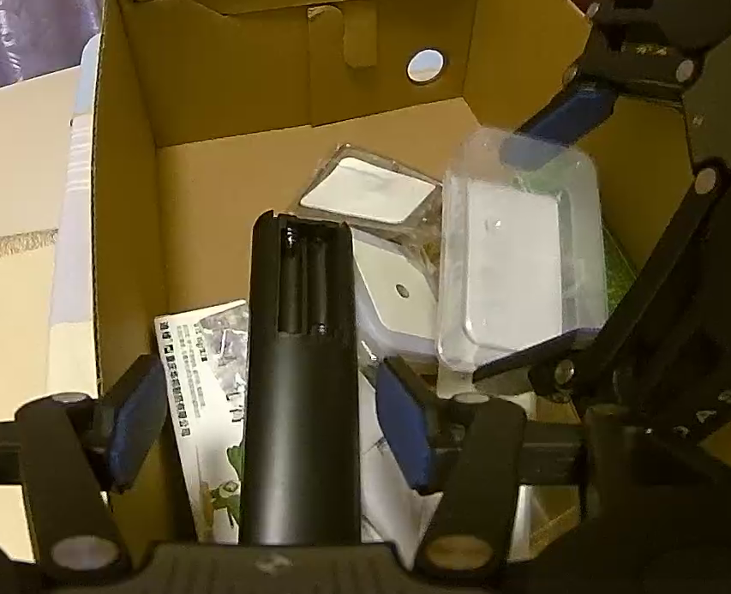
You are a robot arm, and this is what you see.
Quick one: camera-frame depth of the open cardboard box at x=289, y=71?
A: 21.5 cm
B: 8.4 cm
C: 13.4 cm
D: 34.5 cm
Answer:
D
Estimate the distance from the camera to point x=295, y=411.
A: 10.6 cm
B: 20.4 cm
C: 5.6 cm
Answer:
B
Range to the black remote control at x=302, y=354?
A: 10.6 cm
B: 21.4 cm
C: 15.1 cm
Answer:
B
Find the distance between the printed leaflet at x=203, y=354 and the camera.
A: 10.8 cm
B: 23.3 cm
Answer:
B
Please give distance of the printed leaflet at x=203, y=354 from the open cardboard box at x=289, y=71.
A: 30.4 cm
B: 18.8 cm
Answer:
B
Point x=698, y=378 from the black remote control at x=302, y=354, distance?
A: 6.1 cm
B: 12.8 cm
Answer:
B
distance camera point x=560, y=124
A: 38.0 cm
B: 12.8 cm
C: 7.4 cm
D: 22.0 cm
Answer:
D
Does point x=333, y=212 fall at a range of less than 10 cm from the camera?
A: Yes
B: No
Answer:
B
